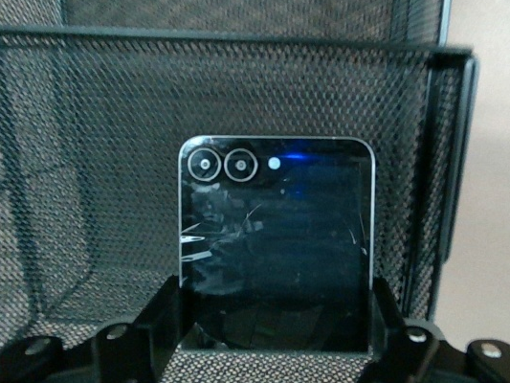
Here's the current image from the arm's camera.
> Please tell me the depth of the small squarish black phone near (276,233) as seen from the camera.
A: 0.8 inches
B: 2.9 inches
C: 5.7 inches
D: 1.5 inches
C: 5.7 inches
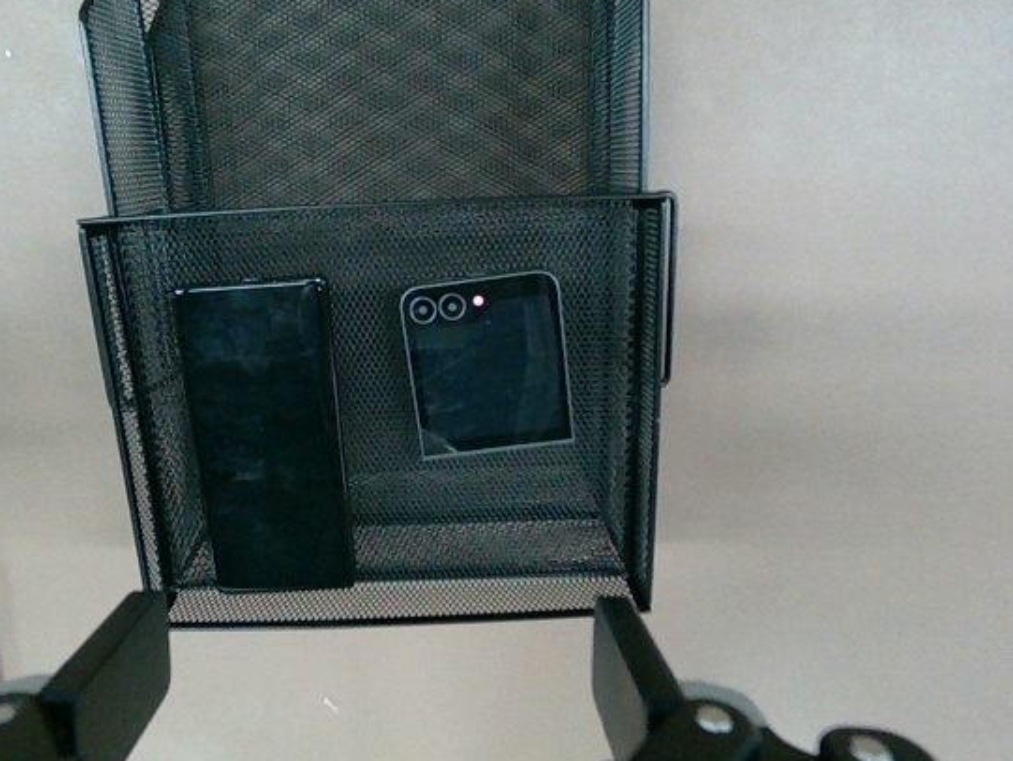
> Please tell me the depth of the slab near (264,432) as seen from the camera.
A: 13.3 inches
B: 24.9 inches
A: 13.3 inches
